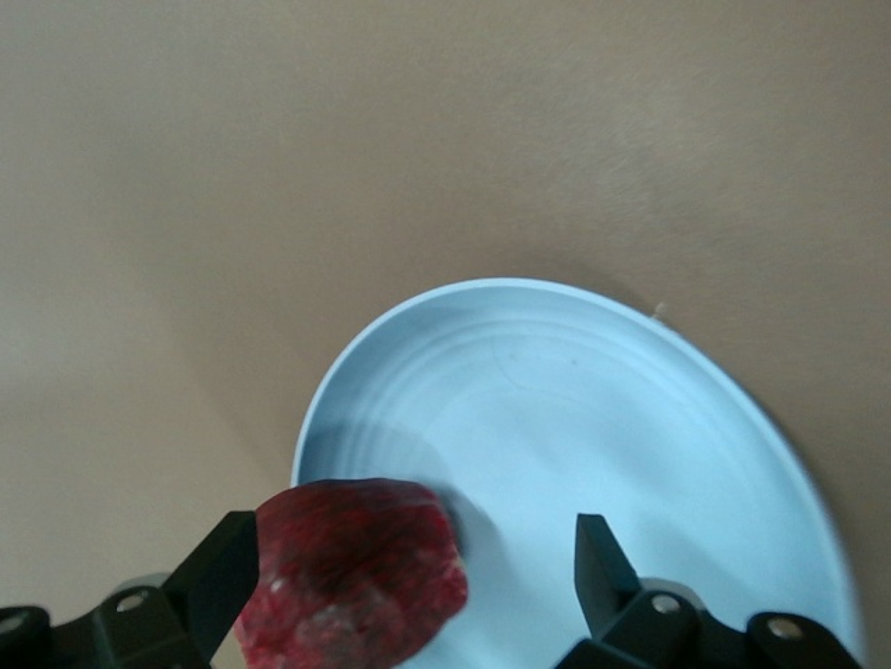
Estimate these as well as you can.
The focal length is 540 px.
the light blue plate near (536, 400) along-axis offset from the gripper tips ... 0.038 m
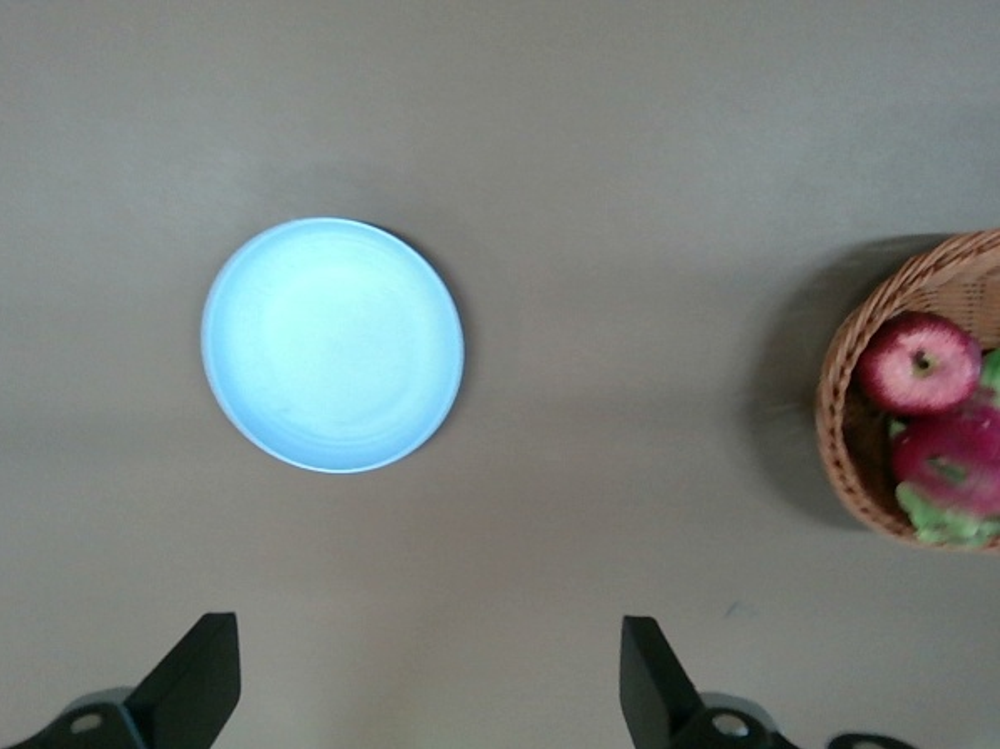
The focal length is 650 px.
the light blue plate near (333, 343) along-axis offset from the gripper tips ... 0.363 m
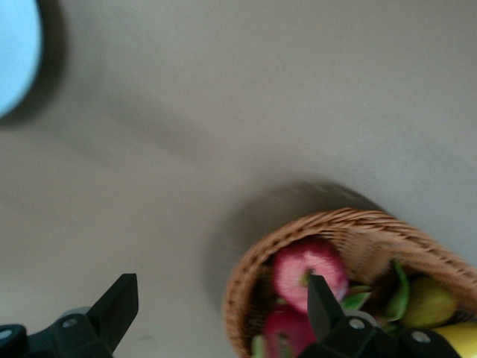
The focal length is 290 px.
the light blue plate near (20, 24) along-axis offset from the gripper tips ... 0.127 m
